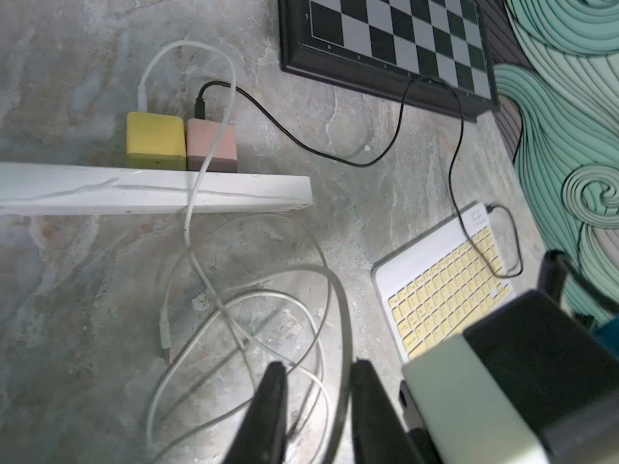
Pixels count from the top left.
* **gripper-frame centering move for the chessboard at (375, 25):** 7.2 cm right; 9.6 cm up.
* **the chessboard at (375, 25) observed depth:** 37.2 cm.
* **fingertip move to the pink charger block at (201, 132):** 9.7 cm left; 1.8 cm up; 19.3 cm forward.
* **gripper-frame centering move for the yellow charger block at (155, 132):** 12.5 cm left; 2.3 cm up.
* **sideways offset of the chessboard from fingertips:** 7.2 cm right.
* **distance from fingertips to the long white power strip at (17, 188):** 20.5 cm.
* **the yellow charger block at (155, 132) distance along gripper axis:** 17.4 cm.
